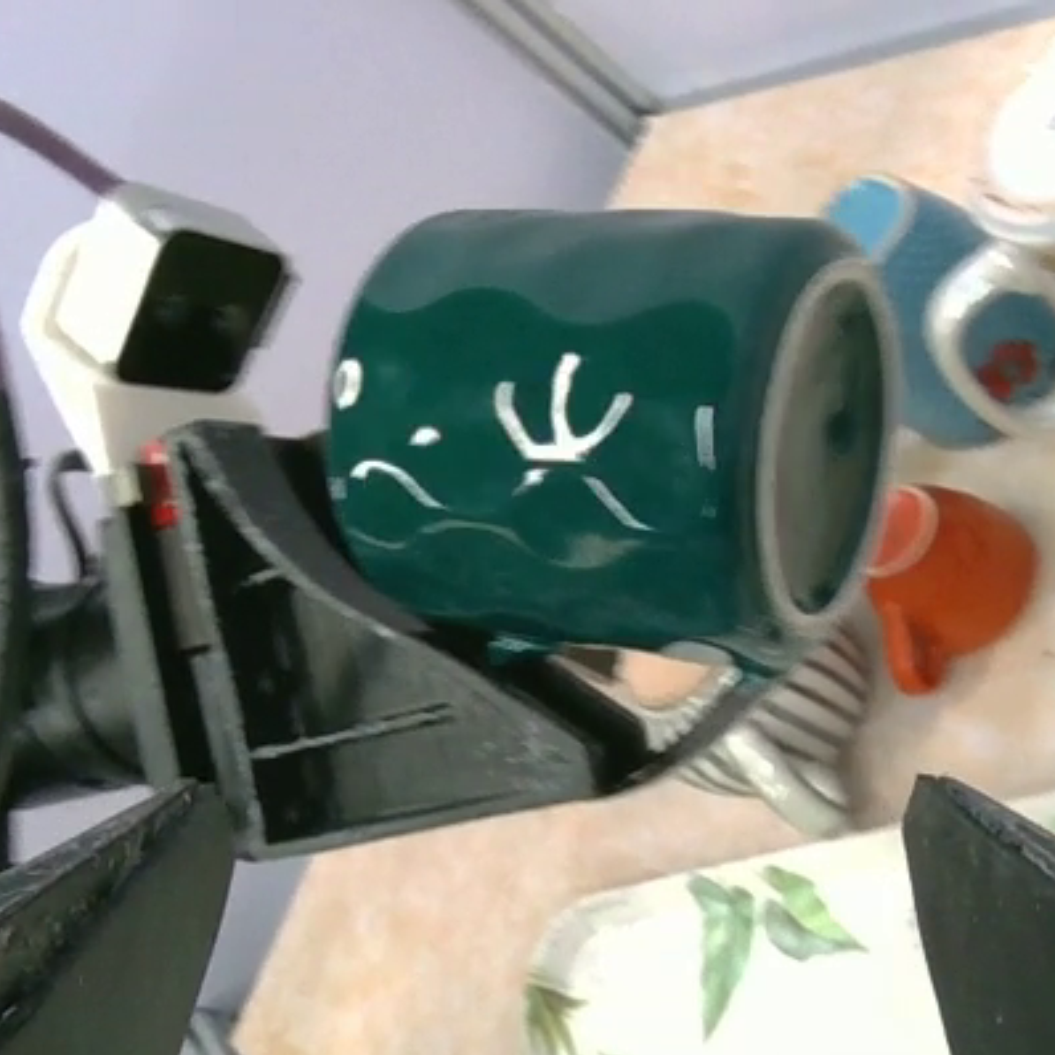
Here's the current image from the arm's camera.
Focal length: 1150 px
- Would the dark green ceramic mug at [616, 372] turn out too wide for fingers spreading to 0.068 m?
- yes
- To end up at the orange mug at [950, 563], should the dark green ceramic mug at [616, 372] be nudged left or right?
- right
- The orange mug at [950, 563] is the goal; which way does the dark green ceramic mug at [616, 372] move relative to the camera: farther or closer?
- farther
